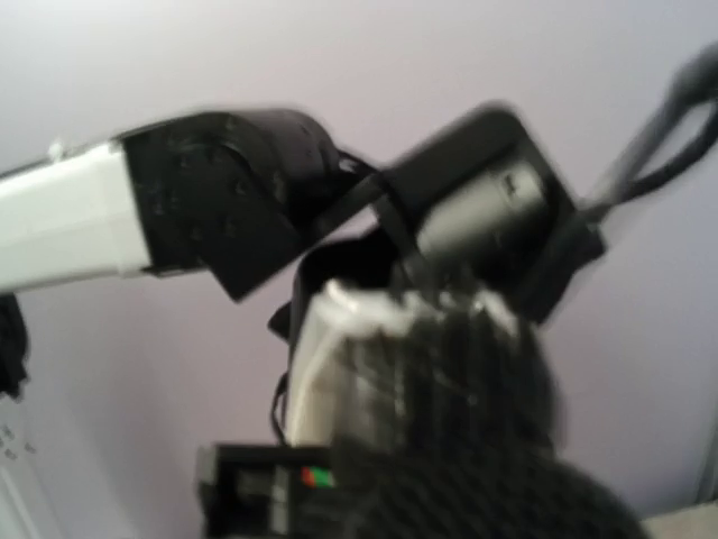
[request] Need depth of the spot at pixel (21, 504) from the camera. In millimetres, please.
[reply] 321 mm
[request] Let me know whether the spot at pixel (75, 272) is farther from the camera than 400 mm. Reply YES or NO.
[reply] NO
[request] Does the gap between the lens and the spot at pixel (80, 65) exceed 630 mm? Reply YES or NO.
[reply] NO
